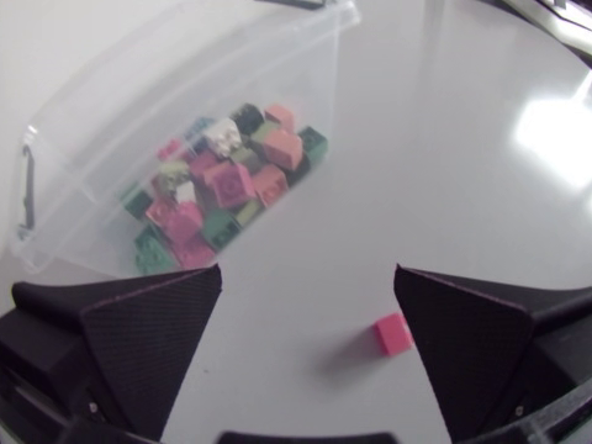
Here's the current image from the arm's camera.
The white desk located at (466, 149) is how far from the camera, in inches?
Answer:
11.2 inches
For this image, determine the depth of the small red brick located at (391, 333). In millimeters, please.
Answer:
189 millimeters
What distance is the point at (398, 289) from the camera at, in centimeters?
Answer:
9.8 centimeters
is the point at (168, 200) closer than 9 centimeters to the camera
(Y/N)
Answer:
N
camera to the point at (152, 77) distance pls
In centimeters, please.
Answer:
45.6 centimeters
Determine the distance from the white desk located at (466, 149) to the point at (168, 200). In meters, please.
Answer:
0.320 meters
